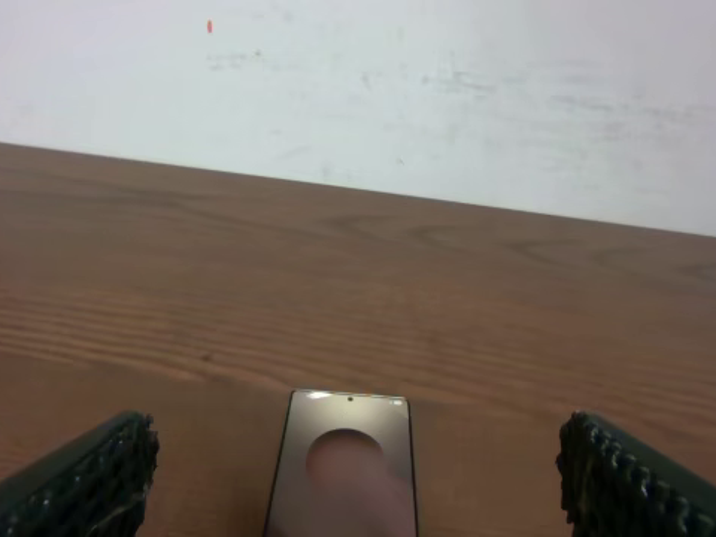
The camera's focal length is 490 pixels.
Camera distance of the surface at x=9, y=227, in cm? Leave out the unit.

44.6

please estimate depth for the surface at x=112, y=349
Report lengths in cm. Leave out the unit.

32.9

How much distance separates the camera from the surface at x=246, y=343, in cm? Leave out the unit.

35.0

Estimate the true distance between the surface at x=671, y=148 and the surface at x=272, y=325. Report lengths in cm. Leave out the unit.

51.9

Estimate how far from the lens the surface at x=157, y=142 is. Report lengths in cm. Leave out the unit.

59.4

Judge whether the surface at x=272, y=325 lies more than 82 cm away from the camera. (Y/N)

N

